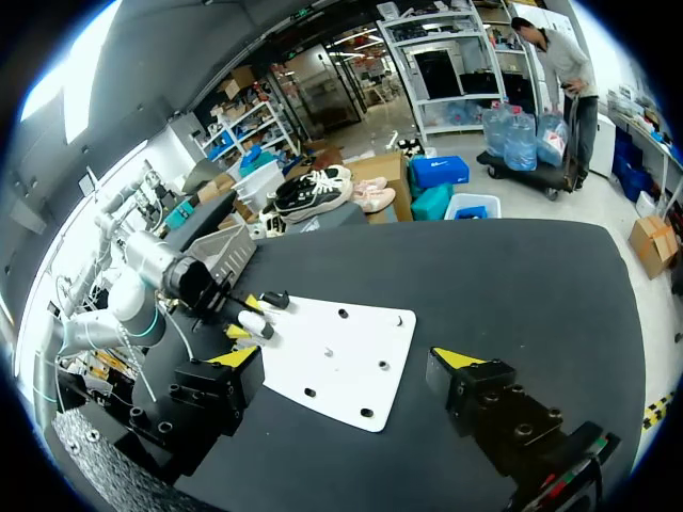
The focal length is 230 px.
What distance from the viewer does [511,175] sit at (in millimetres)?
1406

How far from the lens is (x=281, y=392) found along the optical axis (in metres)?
0.27

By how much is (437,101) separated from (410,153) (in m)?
1.50

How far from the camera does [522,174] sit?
3.966 ft

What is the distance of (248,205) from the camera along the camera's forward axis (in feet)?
5.82

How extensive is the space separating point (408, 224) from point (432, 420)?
32.9cm

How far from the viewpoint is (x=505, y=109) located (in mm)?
1041

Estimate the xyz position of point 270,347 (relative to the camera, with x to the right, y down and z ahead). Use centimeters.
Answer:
(-12.1, 12.8, 33.2)

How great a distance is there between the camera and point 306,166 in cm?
245.0

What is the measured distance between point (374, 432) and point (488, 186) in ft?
6.39

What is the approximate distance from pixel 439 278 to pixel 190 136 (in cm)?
541.8

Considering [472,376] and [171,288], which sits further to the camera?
[171,288]

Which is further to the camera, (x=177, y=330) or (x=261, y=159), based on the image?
(x=261, y=159)

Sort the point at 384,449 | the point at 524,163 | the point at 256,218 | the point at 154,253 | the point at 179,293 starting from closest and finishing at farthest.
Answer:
the point at 384,449
the point at 179,293
the point at 154,253
the point at 524,163
the point at 256,218

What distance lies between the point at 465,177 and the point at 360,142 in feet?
8.73

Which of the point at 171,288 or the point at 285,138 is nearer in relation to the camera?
the point at 171,288

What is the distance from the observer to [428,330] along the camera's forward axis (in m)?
0.26

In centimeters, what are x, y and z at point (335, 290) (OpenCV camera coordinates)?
(-1.7, 3.8, 36.9)

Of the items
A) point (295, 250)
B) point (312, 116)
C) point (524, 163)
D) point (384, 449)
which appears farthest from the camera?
point (312, 116)

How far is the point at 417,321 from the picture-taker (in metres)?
0.27

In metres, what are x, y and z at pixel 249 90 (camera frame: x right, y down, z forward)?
(-1.505, -2.763, 2.439)

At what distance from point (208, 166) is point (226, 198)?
307.1cm

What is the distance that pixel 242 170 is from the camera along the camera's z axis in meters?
2.36
